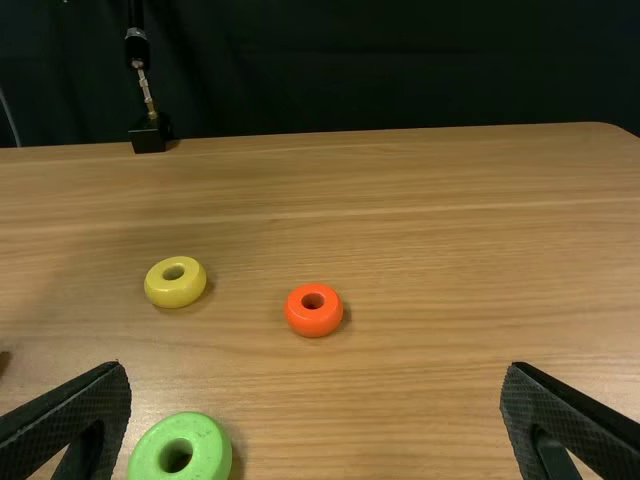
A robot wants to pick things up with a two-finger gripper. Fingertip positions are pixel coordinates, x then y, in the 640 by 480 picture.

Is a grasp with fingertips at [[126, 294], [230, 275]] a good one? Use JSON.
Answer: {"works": true}

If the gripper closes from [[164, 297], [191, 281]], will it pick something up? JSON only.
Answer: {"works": false, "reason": "too_narrow"}

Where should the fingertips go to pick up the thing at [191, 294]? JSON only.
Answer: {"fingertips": [[134, 302], [218, 274]]}

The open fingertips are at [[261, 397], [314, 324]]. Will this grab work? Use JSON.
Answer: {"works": false, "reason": "finger_hits_object"}

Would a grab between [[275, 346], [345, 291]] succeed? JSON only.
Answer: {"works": true}

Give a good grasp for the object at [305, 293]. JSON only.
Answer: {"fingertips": [[271, 319], [357, 315]]}

